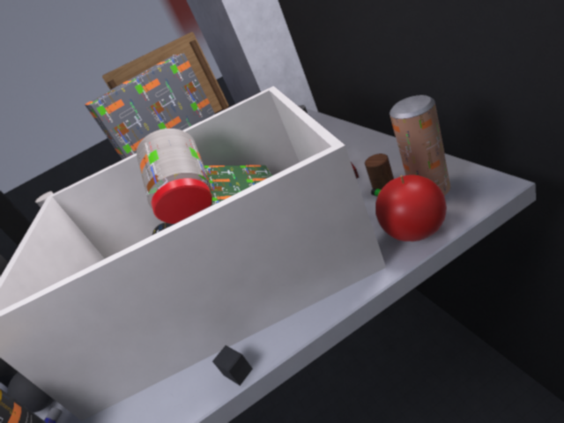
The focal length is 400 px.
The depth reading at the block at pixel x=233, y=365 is 0.410m.
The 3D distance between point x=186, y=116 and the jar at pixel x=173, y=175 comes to 0.357m.
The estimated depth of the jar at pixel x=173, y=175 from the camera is 0.495m.
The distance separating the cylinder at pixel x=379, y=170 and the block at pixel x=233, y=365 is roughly 0.335m.
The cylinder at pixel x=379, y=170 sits 0.579m from the camera.
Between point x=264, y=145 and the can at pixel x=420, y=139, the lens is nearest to the can at pixel x=420, y=139.
